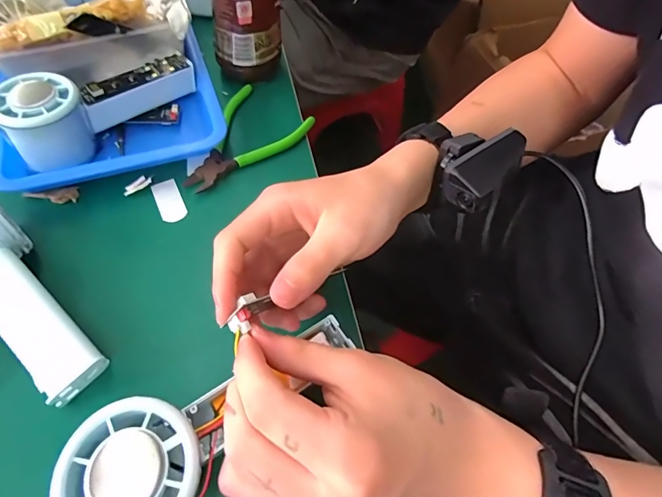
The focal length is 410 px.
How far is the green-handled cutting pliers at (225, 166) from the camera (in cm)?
35.3
